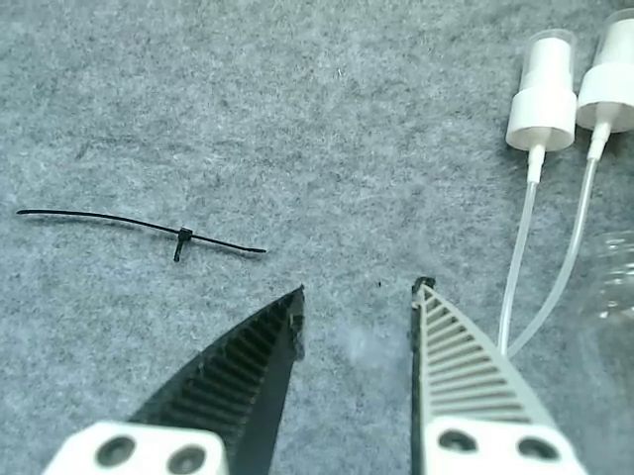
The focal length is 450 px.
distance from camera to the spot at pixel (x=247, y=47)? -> Depth: 0.196 meters.
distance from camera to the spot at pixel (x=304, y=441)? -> 0.174 meters from the camera.
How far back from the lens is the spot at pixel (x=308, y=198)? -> I'd estimate 0.185 meters.
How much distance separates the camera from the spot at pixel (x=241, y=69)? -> Its depth is about 0.195 meters.
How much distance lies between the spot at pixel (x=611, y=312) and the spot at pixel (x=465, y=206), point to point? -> It's about 0.062 meters.
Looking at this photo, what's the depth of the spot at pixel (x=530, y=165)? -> Looks like 0.165 meters.
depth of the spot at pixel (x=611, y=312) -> 0.156 meters from the camera.
